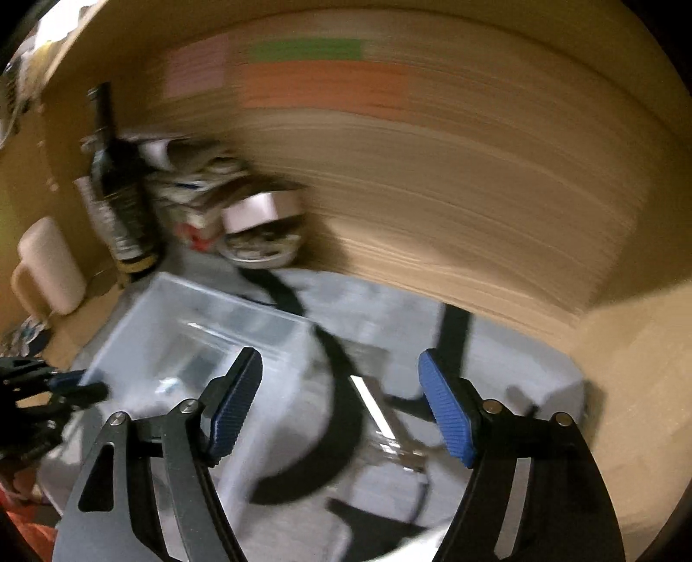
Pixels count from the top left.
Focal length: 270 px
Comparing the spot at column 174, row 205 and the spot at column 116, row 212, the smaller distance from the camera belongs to the spot at column 116, row 212.
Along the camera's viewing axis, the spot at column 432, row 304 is 12.4 inches out.
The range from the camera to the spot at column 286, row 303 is 12.2 inches.
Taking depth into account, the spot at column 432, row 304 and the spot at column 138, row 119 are 24.9 inches apart.
